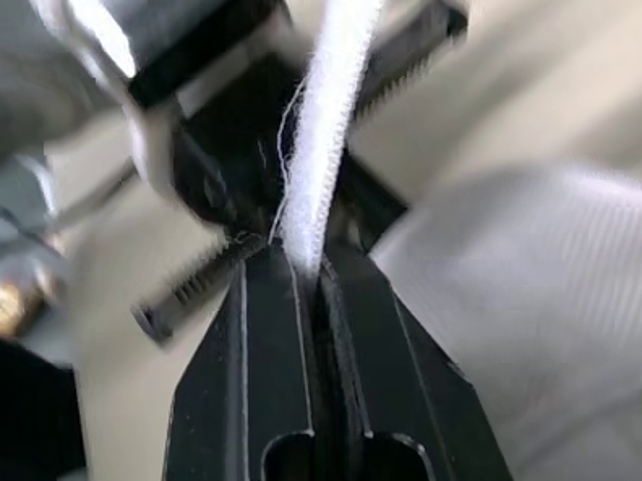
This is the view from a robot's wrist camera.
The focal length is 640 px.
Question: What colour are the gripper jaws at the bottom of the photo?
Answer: Black

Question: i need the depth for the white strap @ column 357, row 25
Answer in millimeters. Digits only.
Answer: 86

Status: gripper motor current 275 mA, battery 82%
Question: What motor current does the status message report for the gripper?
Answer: 275 mA

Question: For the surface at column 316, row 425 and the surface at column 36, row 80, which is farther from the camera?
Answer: surface at column 36, row 80

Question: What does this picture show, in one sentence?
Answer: A close-up of black gripper jaws at the end of a white fabric strip, with blurry black hardware and a pale surface behind.

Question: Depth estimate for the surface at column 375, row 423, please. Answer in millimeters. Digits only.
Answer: 61

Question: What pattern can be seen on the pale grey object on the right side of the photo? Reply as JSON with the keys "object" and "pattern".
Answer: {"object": "pale grey object on the right", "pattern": "fine parallel lines"}

